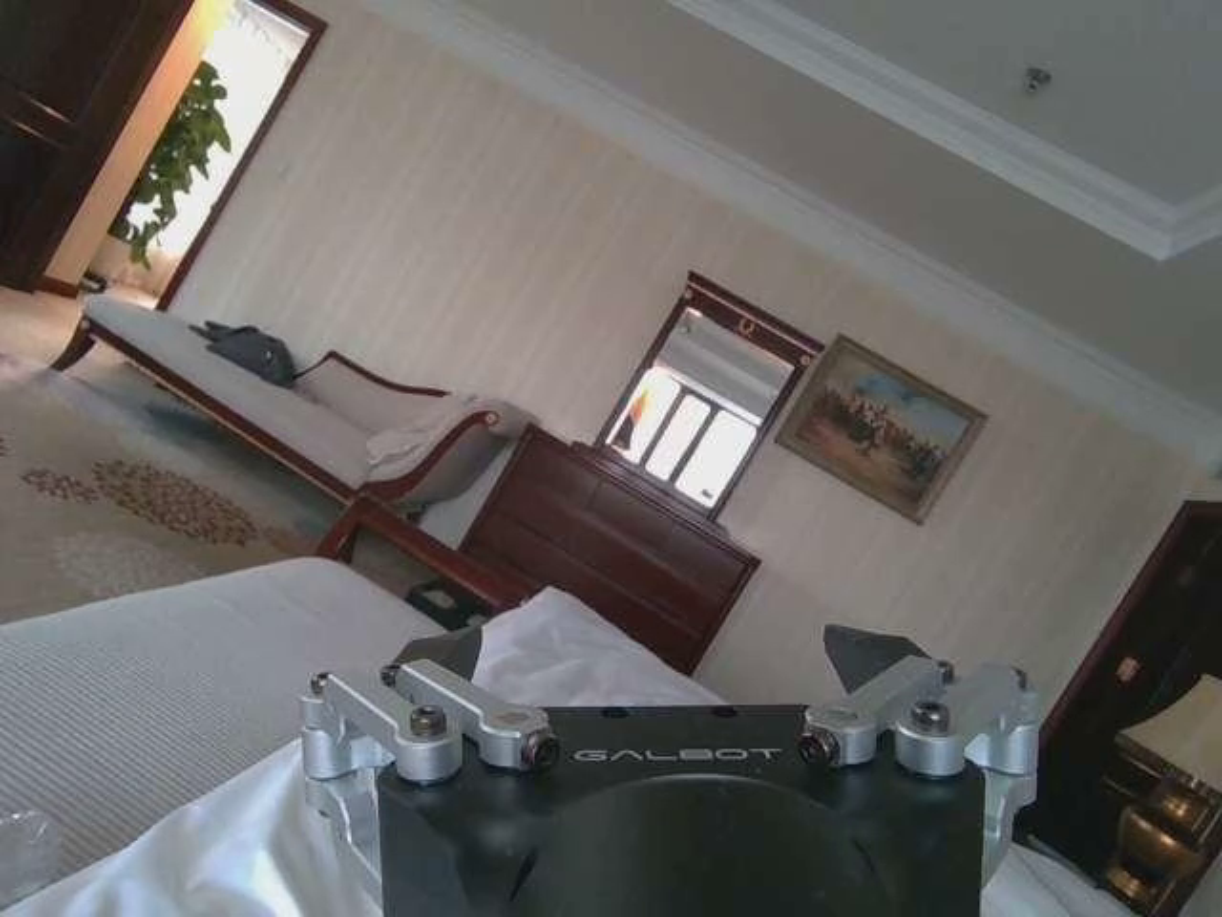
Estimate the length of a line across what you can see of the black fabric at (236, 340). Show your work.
Physical span ≈ 50.8 cm
Edges: (204, 323), (295, 372)
Apparent span = √((295 − 204)² + (372 − 323)²) = 103 px
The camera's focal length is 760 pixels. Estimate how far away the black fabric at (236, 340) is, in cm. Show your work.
Depth = focal length × physical span ÷ apparent span = 760 × 50.8 ÷ 103 = 374.8 cm
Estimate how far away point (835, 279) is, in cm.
362.3
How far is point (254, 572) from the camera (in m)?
1.443
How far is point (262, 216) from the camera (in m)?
3.898
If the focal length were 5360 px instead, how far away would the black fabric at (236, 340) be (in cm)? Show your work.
Depth = focal length × physical span ÷ apparent span = 5360 × 50.8 ÷ 103 = 2643.6 cm
